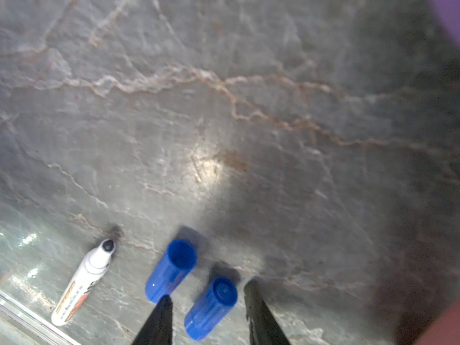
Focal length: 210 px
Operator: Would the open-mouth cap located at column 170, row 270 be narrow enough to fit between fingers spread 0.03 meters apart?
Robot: Yes.
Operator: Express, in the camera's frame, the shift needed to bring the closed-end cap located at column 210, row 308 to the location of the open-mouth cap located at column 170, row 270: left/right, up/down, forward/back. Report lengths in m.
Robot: left by 0.017, then up by 0.017, then back by 0.002
